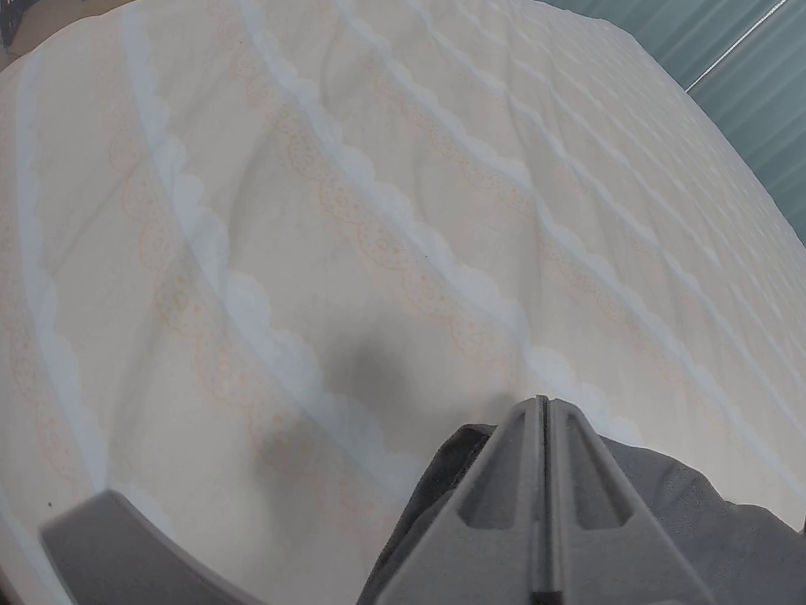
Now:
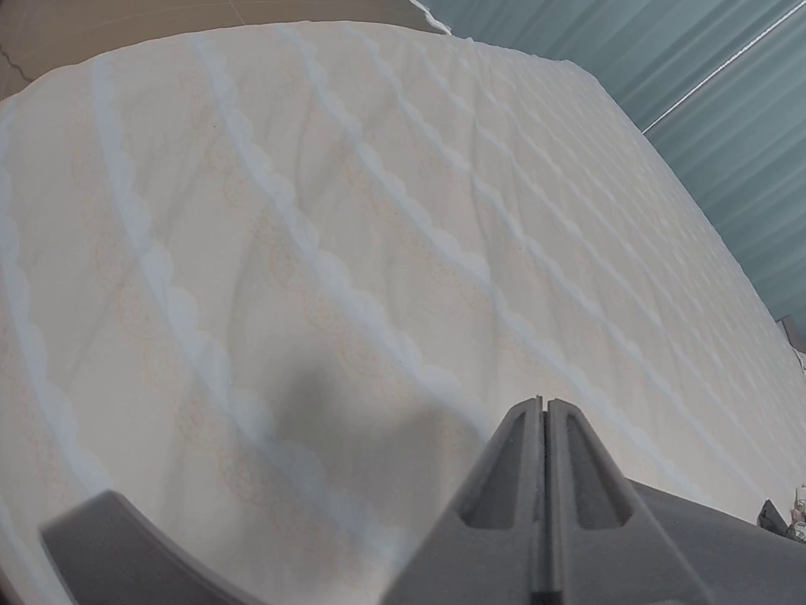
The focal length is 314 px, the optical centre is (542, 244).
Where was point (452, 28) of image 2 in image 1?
hidden
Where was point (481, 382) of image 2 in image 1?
[522, 289]
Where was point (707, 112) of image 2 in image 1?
[750, 67]
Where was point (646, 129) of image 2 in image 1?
[688, 88]
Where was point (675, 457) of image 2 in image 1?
[740, 406]
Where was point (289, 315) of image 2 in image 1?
[303, 201]
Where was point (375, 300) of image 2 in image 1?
[401, 193]
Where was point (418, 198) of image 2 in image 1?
[450, 108]
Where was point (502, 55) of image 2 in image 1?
[532, 4]
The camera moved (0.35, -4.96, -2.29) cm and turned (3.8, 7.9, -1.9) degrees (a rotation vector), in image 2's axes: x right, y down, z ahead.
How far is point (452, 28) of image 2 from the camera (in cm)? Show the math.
Same point in image 1: hidden, so can't triangulate
Depth by eye ≈ 151.0 cm
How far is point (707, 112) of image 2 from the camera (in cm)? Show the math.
Same point in image 1: (750, 67)
Lens distortion: too large to triangulate
Depth by eye ≈ 121.8 cm
